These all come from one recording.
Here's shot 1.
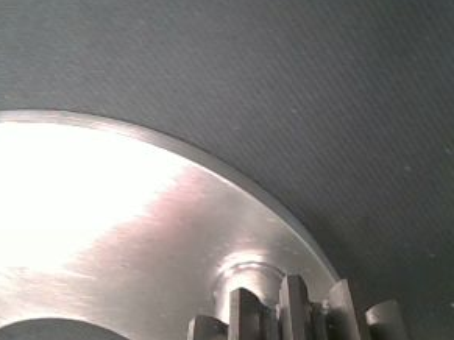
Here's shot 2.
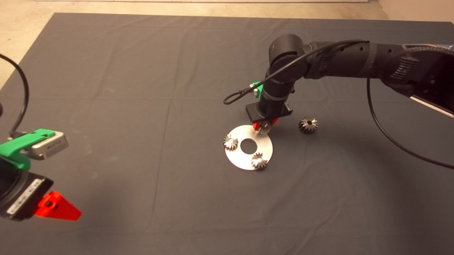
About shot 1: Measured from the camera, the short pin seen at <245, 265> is 12.0 centimeters away.
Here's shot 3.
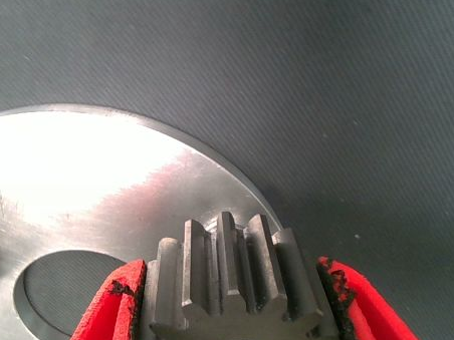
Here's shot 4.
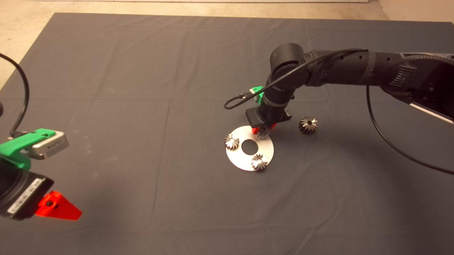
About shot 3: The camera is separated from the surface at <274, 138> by 11.0 centimeters.
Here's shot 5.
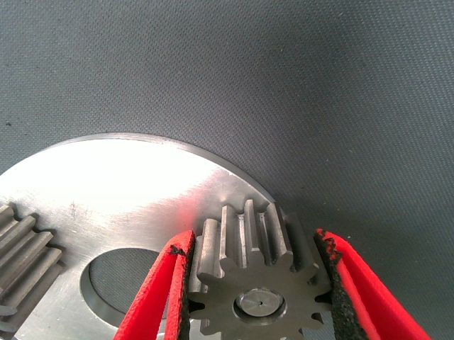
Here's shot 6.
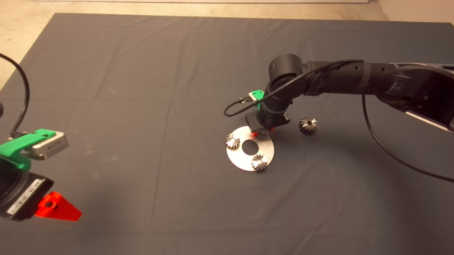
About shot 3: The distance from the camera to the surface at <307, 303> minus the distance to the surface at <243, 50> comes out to -2.3 centimeters.
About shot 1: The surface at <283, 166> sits 11.9 centimeters from the camera.
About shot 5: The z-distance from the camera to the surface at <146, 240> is 10.5 centimeters.
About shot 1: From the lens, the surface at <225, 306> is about 11.7 centimeters away.
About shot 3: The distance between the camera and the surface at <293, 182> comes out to 11.6 centimeters.
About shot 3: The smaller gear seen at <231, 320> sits 7.3 centimeters from the camera.
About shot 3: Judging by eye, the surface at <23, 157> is 10.2 centimeters from the camera.
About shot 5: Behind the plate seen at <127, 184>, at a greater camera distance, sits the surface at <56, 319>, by 3.0 centimeters.
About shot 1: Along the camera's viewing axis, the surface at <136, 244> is 12.0 centimeters out.
